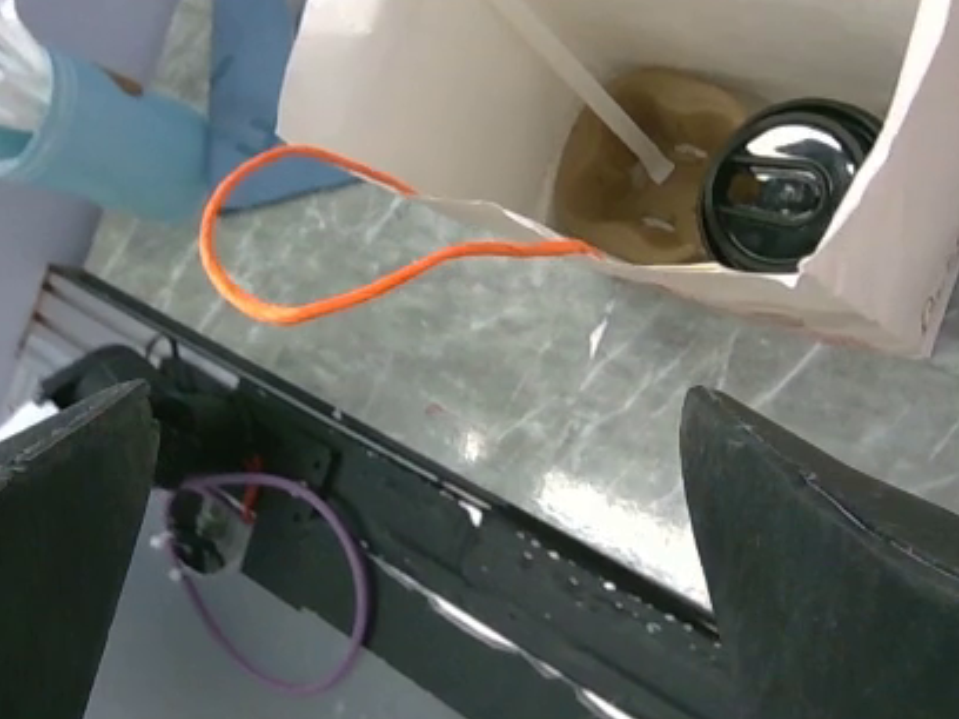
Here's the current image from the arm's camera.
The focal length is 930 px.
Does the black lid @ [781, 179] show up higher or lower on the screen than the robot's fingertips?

higher

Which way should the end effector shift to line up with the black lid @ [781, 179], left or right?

right

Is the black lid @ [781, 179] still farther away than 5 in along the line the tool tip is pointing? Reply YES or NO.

YES

